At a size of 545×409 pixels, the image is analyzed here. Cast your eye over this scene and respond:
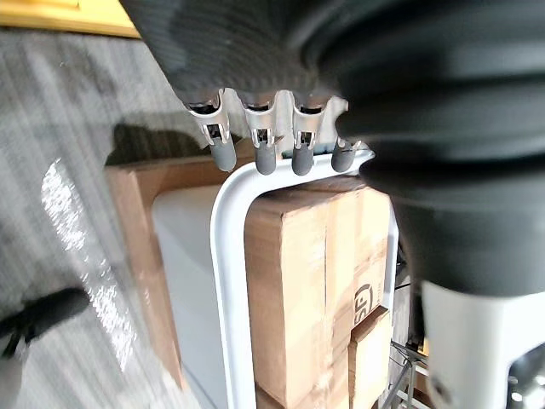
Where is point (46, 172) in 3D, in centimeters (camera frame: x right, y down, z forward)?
(-46.8, -8.1, 51.2)

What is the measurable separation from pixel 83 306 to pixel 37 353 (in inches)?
5.44

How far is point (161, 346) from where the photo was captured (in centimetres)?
57.4

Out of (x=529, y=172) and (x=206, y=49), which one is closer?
(x=529, y=172)

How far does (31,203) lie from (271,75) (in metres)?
0.645

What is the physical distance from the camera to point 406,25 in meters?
0.047

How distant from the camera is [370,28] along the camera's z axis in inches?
2.03

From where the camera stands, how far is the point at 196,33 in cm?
6.8

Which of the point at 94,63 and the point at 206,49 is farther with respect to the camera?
the point at 94,63

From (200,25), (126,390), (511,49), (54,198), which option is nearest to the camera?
(511,49)

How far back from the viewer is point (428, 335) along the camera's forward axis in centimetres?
6.8

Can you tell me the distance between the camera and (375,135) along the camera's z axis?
6.1 centimetres

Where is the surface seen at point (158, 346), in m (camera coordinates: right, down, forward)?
(-0.277, 0.302, 0.586)

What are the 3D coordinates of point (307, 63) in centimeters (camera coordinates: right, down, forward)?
(0.7, -4.2, 7.2)

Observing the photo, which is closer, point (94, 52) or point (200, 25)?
point (200, 25)

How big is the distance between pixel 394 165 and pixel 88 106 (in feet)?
2.228

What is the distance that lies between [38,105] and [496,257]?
2.301 feet

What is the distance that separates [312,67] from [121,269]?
69.8cm

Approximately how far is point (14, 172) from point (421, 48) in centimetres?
68.3

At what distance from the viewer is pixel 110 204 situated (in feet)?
1.957

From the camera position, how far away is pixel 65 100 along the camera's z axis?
0.514m

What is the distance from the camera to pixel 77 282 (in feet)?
1.886

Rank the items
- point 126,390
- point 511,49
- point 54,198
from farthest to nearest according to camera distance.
point 126,390 → point 54,198 → point 511,49
